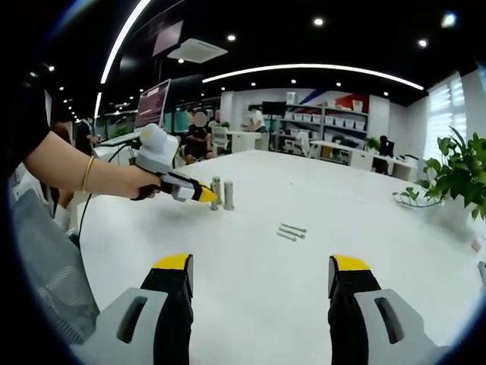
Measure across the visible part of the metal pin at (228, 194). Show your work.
Real size ≈ 6.8 cm
Opposite edges: (228, 180), (228, 210)
Size in pixels = 210 - 180 = 30 px
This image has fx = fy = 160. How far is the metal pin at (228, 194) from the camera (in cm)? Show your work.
Depth = focal length · real size / size in pixels = 160 · 6.8 / 30 = 36.3 cm
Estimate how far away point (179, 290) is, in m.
0.09
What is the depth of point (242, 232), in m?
0.29
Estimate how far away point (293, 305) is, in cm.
14.9
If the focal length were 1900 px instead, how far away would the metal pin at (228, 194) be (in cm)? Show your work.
Depth = focal length · real size / size in pixels = 1900 · 6.8 / 30 = 430.7 cm
